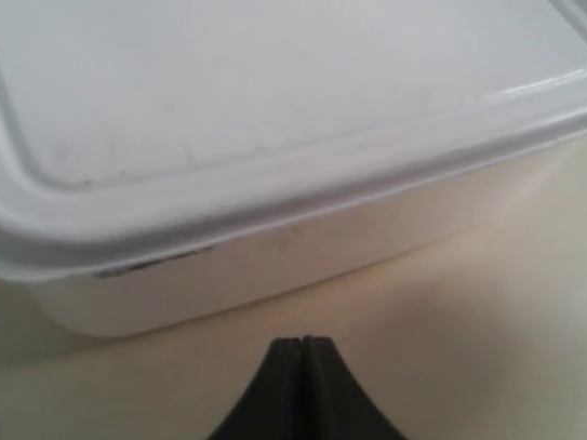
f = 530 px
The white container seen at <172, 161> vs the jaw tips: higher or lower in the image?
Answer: Higher
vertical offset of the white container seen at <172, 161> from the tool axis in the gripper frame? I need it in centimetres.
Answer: Up by 4.7 cm
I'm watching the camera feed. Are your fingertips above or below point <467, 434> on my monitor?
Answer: Above
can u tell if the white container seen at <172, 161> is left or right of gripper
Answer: Left
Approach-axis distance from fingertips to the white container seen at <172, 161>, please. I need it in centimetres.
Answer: Approx. 1.0 cm
